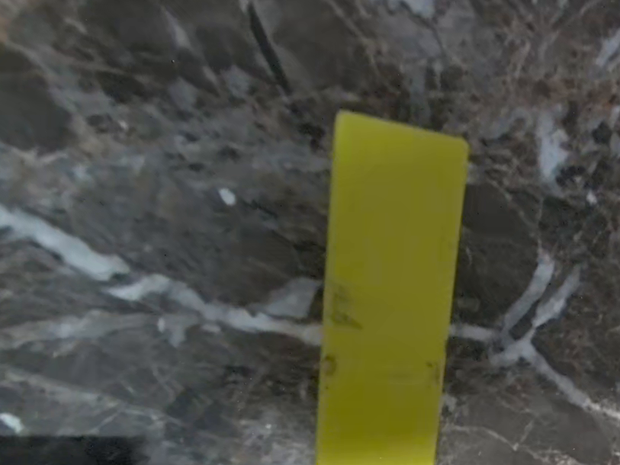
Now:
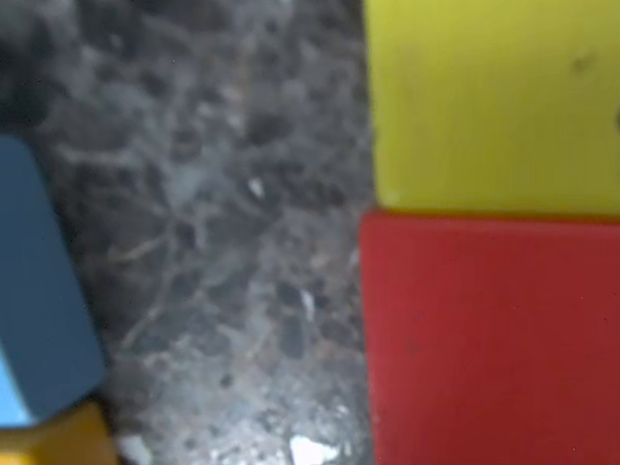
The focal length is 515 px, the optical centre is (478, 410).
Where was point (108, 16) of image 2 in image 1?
[180, 430]
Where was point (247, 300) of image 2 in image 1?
out of view
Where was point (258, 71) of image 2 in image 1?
[250, 452]
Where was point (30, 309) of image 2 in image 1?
out of view
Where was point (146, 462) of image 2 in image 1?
out of view
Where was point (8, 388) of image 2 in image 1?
out of view
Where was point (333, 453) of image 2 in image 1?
out of view
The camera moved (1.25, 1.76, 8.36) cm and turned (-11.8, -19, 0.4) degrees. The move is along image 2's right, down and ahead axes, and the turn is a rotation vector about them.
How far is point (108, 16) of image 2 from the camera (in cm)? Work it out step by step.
In image 1: (180, 430)
Lens distortion: small, but non-square pixels can throw off triangulation
Estimated depth ~ 5.6 cm
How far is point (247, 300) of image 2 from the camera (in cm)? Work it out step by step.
In image 1: out of view, so can't triangulate
Estimated depth ~ 6.9 cm
